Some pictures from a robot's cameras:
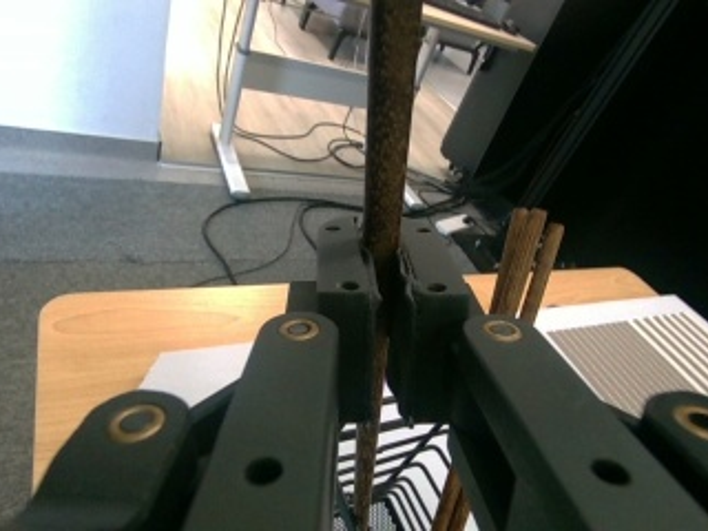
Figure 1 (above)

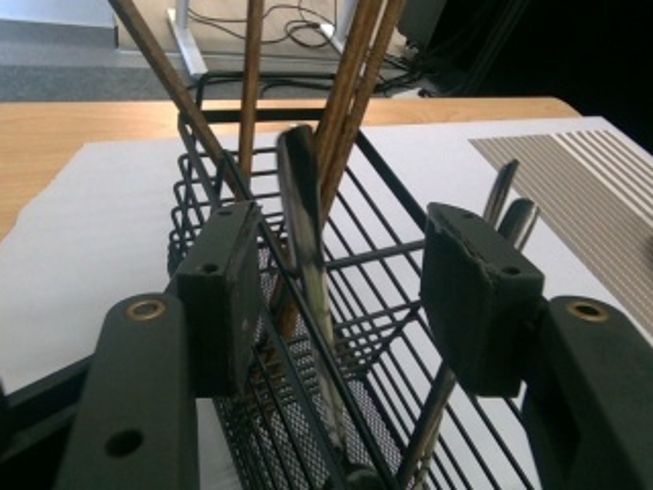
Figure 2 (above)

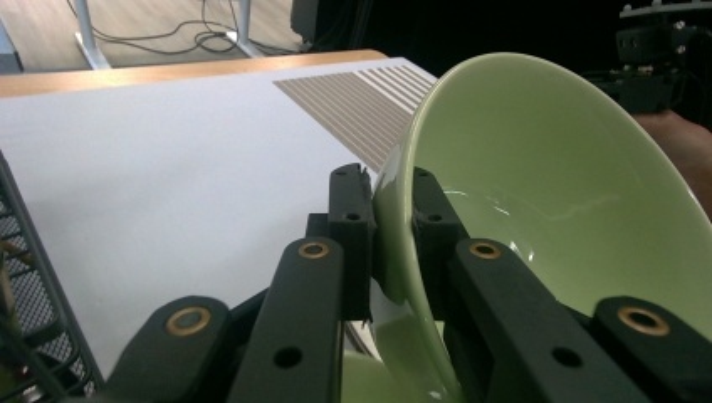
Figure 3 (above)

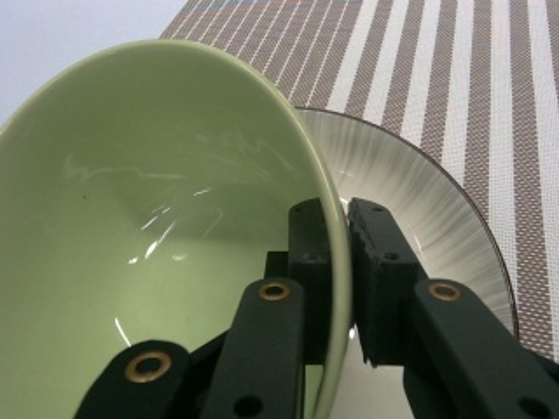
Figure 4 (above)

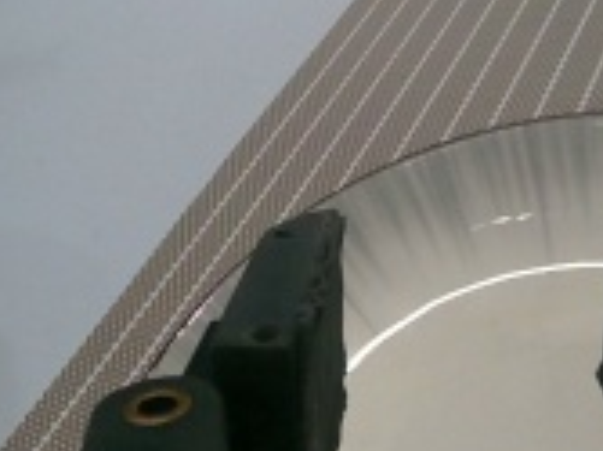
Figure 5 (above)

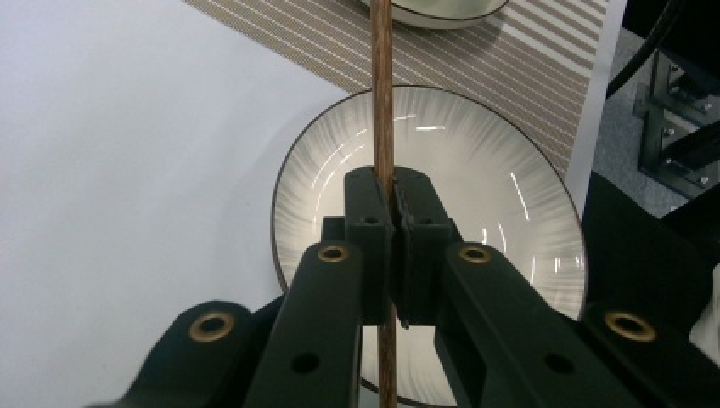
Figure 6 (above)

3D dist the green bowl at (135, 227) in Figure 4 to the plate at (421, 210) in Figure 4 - 0.11 m
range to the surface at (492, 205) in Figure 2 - 0.14 m
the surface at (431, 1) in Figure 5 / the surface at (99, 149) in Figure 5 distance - 0.14 m
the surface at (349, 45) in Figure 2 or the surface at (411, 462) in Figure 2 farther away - the surface at (349, 45) in Figure 2
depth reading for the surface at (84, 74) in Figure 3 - 0.43 m
